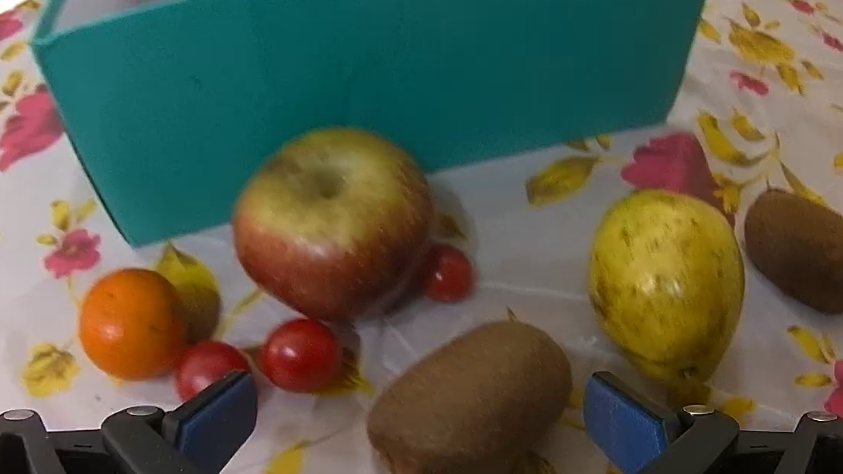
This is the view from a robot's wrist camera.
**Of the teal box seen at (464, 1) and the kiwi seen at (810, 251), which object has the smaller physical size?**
kiwi

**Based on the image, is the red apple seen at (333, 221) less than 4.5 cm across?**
no

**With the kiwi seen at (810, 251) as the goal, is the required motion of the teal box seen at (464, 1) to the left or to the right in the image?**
right

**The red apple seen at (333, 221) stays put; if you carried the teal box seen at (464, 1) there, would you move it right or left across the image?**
left

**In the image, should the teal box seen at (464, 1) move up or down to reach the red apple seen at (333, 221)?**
down

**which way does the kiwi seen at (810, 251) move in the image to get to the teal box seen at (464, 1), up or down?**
up

